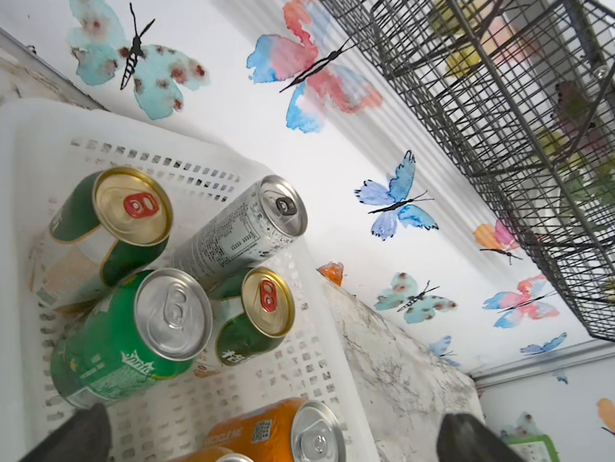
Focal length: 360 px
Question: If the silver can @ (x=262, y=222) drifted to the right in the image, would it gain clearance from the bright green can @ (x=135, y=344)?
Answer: yes

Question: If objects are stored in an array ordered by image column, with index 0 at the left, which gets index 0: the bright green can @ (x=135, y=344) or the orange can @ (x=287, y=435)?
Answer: the bright green can

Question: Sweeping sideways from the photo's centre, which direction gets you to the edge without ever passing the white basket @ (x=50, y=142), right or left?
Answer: right

